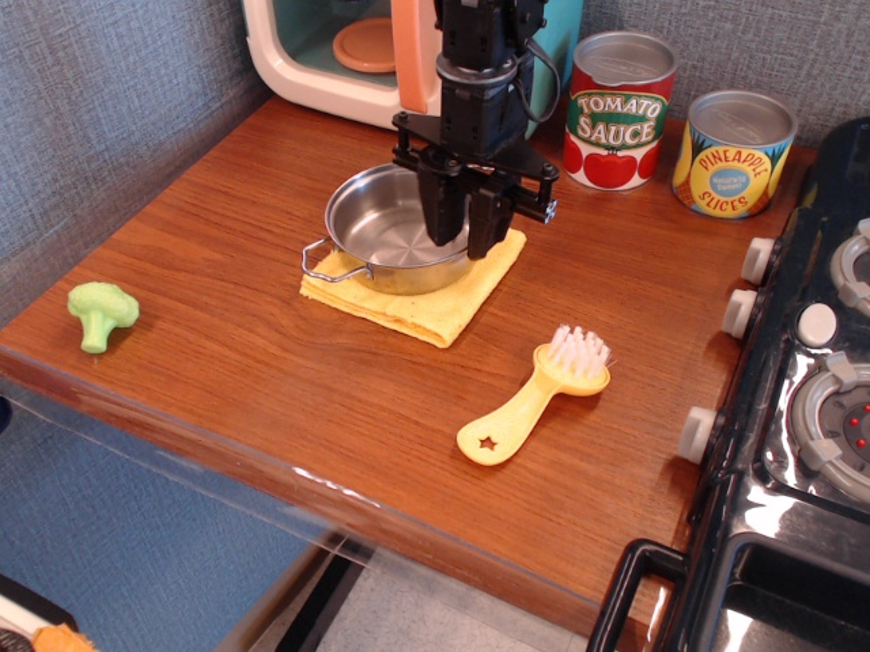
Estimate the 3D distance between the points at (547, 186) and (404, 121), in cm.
9.0
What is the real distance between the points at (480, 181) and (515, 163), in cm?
2.7
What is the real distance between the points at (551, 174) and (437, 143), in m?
0.07
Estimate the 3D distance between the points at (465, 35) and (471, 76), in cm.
1.9
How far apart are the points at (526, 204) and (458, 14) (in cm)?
10.0
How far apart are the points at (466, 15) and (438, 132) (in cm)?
7.3
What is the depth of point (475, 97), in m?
0.41
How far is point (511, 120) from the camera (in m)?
0.43
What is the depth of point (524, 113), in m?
0.44
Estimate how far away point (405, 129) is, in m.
0.46
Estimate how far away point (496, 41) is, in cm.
38.6
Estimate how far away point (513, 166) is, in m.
0.42
